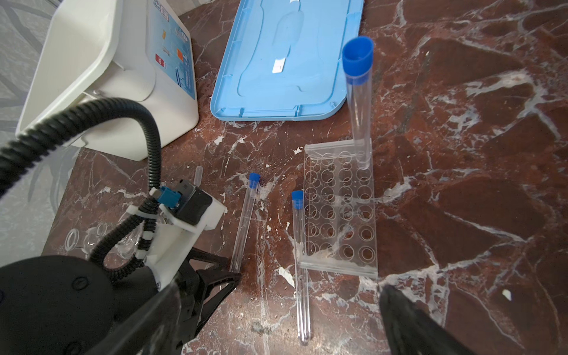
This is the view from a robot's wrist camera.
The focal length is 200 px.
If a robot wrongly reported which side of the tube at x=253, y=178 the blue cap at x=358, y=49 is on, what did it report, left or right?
Left.
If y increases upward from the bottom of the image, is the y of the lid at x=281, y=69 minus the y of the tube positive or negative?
Positive.
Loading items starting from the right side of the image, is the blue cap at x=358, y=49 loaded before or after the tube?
Before.
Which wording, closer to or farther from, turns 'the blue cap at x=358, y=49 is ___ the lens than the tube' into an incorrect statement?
Farther from.
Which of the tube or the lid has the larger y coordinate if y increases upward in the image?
The lid.
